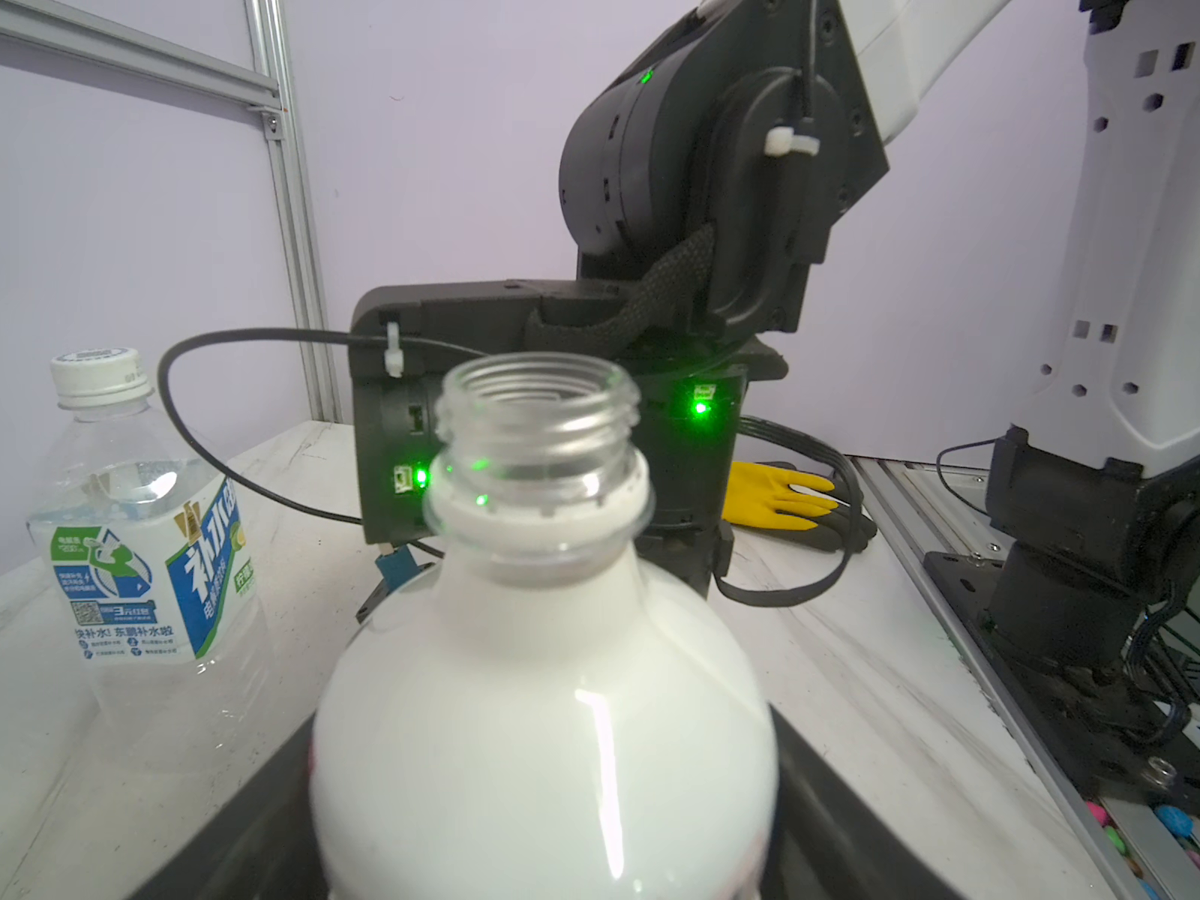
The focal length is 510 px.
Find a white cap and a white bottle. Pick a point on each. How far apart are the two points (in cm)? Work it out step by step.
White cap: at (97, 376), depth ~ 20.7 cm
White bottle: at (137, 532), depth ~ 21.1 cm
Difference in the image plane ~ 6.2 cm
Depth difference = 21.1 - 20.7 = 0.4 cm
Distance = sqrt(difference in the image plane**2 + depth difference**2) = sqrt(6.2**2 + 0.4**2) = 6.2 cm
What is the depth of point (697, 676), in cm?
7.1
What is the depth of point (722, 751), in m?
0.067
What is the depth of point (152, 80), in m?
0.502
